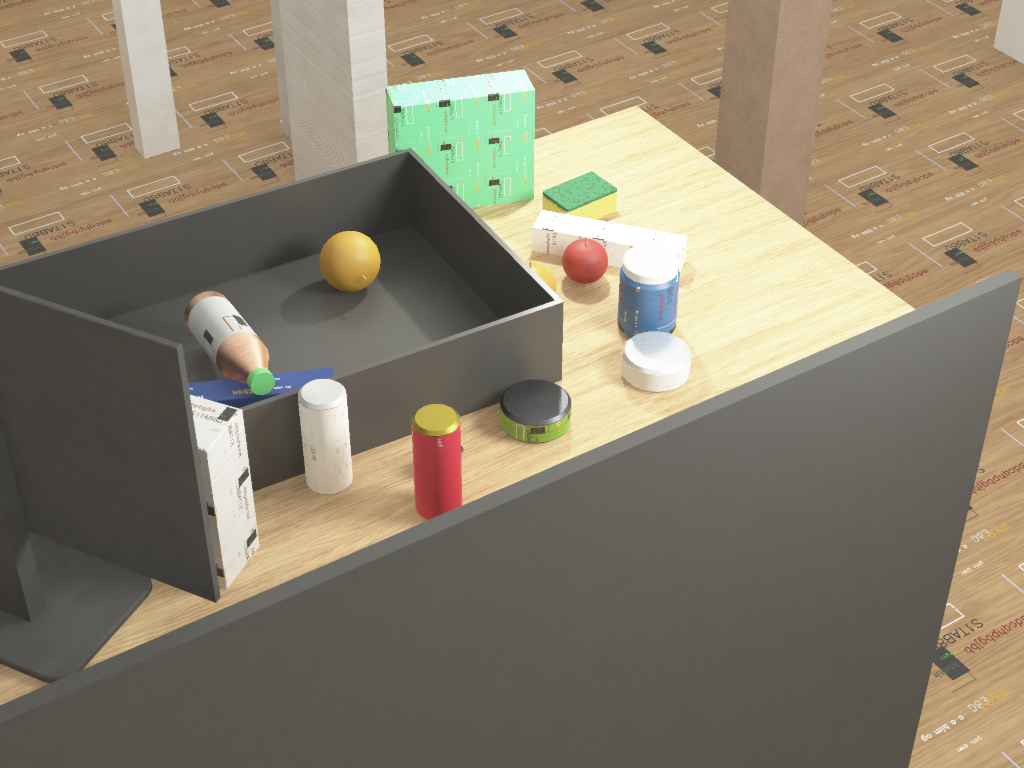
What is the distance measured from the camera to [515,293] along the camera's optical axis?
2.143 m

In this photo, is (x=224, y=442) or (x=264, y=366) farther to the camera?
(x=264, y=366)

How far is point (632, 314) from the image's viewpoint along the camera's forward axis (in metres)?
2.154

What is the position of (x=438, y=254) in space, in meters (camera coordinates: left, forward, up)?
(0.099, 2.324, 0.175)

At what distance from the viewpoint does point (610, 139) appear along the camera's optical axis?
2.561 metres

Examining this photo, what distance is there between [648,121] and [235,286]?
28.11 inches

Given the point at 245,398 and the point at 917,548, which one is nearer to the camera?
the point at 245,398

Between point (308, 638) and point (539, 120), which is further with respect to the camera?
point (539, 120)

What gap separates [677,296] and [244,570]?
0.656 metres

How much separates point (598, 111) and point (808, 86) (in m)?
0.920

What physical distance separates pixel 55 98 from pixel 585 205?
7.866 ft

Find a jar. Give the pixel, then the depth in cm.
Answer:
(648, 290), 212.3 cm

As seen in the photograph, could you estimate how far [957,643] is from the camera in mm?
2931

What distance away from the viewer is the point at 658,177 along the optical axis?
2.480 metres

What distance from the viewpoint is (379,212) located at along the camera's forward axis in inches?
92.13

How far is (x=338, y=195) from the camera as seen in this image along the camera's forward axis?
2289 millimetres

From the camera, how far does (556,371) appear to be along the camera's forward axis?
210.7 cm

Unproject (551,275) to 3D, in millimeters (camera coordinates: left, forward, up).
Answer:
(-51, 2204, 139)
